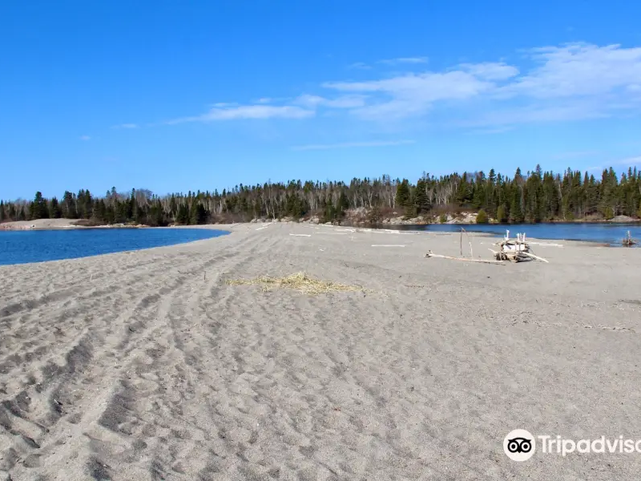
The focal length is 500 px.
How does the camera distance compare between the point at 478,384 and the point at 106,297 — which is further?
the point at 106,297

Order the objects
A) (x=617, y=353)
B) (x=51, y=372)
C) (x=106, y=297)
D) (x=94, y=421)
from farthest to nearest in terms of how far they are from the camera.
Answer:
(x=106, y=297)
(x=617, y=353)
(x=51, y=372)
(x=94, y=421)

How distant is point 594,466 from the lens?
16.3 ft

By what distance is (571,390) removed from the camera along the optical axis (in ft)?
23.1

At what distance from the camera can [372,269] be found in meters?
20.3

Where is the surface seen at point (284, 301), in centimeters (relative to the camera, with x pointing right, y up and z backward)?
(-90, -152, -1228)

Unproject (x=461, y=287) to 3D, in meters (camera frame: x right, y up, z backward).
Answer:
(4.71, -1.56, -16.46)

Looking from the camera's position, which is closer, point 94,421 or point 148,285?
point 94,421

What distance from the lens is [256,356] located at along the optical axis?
311 inches

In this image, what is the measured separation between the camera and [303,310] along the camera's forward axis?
11.4m

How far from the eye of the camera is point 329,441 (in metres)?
5.16

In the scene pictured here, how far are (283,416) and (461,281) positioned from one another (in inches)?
537

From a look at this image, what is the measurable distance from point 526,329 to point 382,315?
3.10m

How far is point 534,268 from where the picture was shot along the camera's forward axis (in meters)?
22.8

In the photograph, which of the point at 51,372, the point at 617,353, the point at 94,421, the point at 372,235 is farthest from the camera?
the point at 372,235

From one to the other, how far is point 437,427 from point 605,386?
3305 millimetres

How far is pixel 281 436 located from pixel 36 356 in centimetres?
410

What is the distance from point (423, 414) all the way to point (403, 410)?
0.82 ft

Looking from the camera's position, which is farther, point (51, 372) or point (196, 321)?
point (196, 321)

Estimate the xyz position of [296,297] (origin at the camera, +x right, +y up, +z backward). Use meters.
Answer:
(-0.64, -1.48, -12.92)

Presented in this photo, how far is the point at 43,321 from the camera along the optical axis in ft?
29.3

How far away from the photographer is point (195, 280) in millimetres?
15042

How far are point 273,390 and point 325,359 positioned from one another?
5.35 ft
